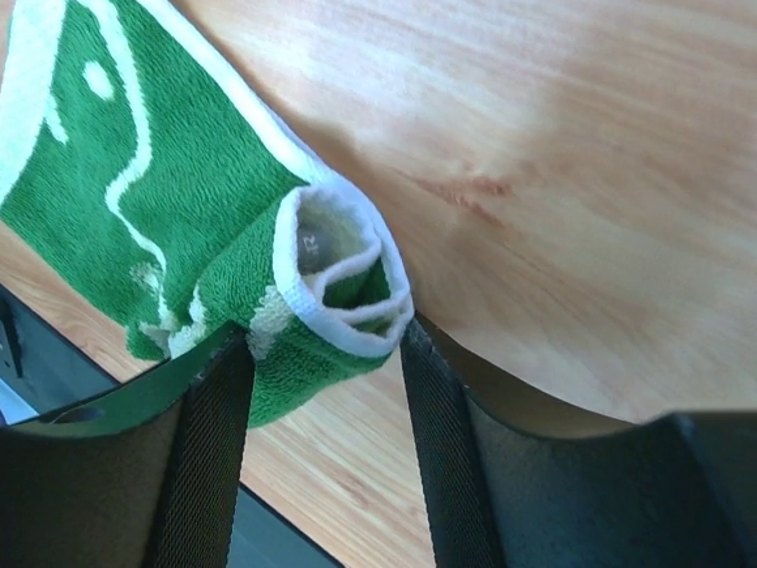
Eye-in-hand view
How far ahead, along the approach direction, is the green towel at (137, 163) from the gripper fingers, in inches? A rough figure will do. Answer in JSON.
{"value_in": 2}
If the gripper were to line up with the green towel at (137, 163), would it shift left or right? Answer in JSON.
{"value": "left"}
